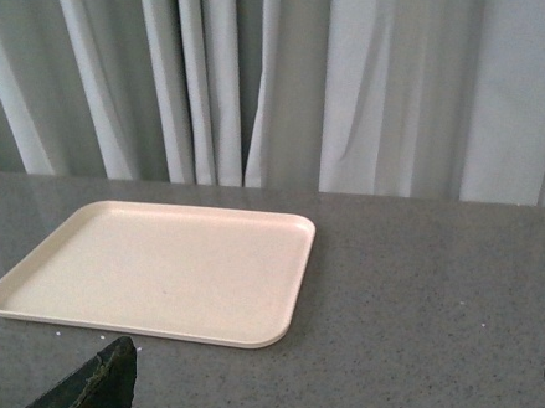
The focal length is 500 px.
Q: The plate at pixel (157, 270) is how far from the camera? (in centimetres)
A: It's about 55 cm away.
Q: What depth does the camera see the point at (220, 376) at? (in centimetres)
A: Roughly 41 cm.
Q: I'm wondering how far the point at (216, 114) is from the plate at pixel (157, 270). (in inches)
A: The distance is about 9 in.
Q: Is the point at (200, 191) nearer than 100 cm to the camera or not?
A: Yes.
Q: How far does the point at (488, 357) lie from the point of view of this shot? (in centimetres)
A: Depth: 41 cm.
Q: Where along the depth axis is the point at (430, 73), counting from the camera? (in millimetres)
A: It's 595 mm away.
